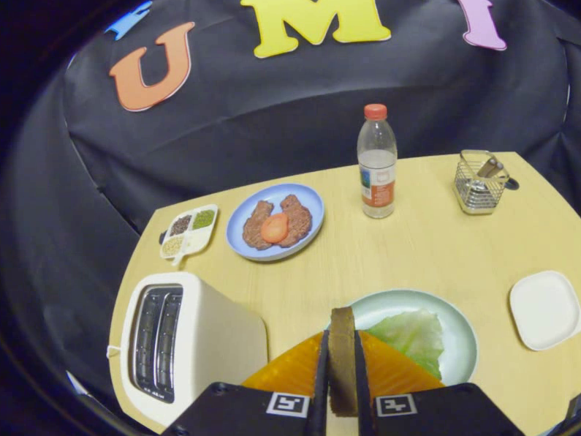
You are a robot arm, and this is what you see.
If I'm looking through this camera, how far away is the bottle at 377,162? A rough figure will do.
0.33 m

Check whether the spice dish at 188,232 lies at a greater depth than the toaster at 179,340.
Yes

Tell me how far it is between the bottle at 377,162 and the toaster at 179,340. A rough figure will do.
0.36 m

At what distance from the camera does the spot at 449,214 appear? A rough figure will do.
0.38 m

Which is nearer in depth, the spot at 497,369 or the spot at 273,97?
The spot at 497,369

